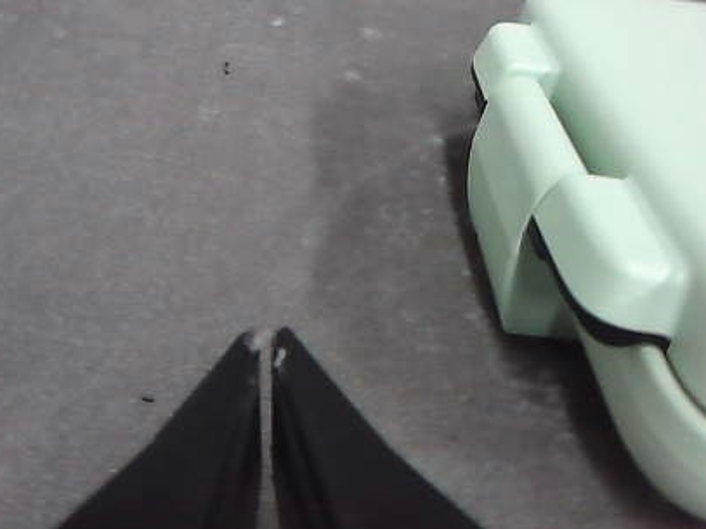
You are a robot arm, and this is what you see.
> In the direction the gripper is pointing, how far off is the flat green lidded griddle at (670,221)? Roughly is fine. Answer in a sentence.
In the pointing direction, the distance still to close between the jaws and the flat green lidded griddle at (670,221) is 10 cm.
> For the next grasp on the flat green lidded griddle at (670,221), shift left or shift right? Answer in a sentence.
The flat green lidded griddle at (670,221) lies to the gripper's right.
